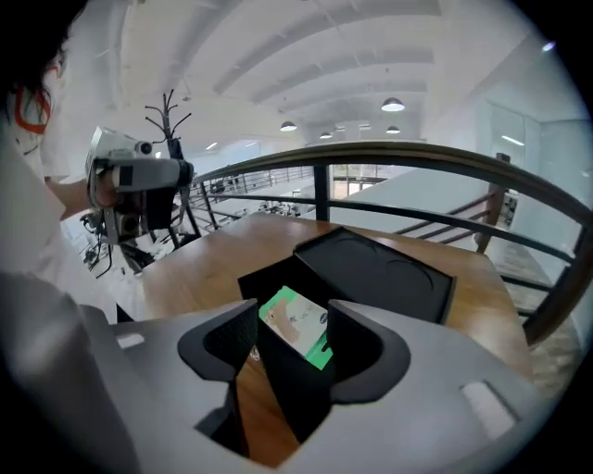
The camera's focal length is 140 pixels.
<question>Camera-to-black container at [380, 269] range?</question>
<answer>19 centimeters.</answer>
<question>Estimate the distance from the camera to the small green package at [301, 334].</question>
<answer>16 centimeters.</answer>
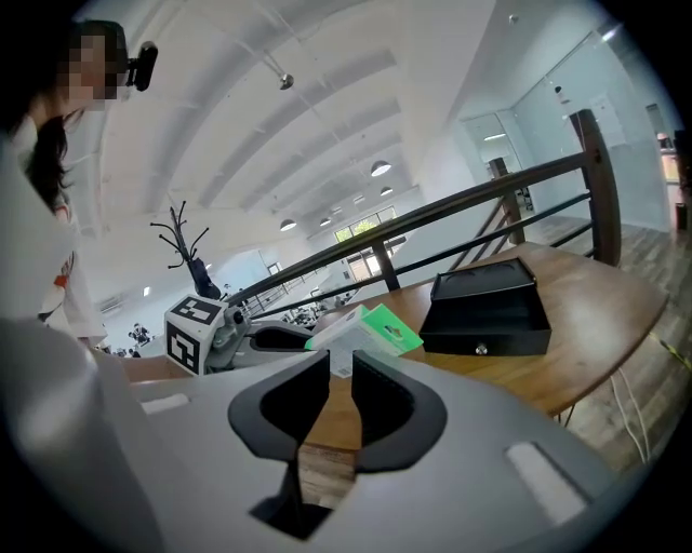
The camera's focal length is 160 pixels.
<question>Camera-to-pixel [462, 148] range?</question>
<answer>215 centimeters.</answer>
<question>Estimate the distance from the camera to pixel [410, 346].</question>
<answer>14 centimeters.</answer>
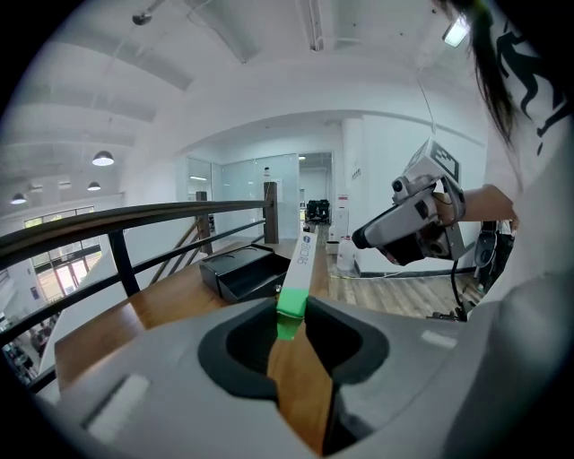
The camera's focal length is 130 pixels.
<question>Camera-to-package at [298, 280] range?</question>
<answer>11 centimeters.</answer>
<question>Estimate the distance from the camera to the container at [241, 272].</question>
<answer>39 centimeters.</answer>
